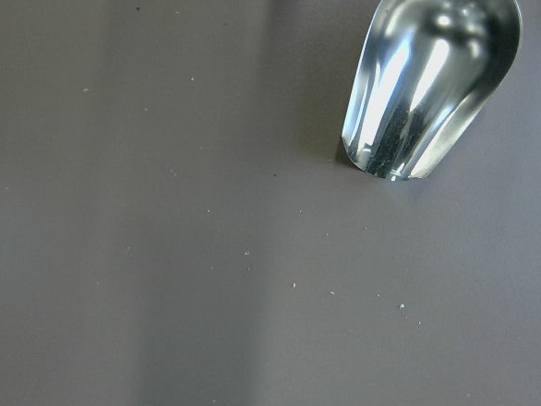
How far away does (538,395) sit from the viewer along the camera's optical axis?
30.6 cm

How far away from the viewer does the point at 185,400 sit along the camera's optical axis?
320 mm

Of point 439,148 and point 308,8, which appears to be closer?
point 439,148

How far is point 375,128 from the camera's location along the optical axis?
300 mm

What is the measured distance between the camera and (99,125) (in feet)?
1.072

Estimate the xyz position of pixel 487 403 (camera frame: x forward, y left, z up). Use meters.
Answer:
(0.308, -0.157, -0.145)

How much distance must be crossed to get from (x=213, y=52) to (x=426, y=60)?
15.6cm

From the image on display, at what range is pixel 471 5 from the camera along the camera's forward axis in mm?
280

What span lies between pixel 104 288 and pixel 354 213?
0.641ft

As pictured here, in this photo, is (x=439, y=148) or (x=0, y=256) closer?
(x=439, y=148)

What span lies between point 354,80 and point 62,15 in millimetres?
230

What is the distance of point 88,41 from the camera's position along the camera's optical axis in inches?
12.90

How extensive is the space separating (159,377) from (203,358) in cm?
3.6

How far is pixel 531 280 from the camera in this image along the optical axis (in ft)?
1.009

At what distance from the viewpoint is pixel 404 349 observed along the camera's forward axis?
0.312 m

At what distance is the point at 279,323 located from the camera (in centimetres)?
31.7

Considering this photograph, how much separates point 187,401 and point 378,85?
26.8 cm

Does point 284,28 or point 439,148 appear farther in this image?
point 284,28

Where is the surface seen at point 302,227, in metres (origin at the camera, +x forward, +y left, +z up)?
(0.317, -0.024, -0.018)

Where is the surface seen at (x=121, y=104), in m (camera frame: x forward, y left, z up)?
(0.326, 0.114, 0.075)

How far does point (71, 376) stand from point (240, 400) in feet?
0.422
